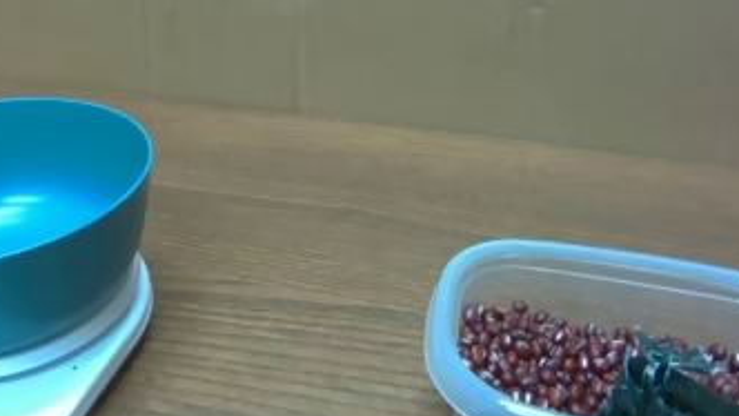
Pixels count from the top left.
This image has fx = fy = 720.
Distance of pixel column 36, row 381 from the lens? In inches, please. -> 12.5
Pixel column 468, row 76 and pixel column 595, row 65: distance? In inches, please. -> 3.8
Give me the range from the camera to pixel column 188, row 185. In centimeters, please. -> 52.9
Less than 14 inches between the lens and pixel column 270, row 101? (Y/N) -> N
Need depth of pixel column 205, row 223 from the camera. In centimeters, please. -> 48.5
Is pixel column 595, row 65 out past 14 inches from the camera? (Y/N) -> Y
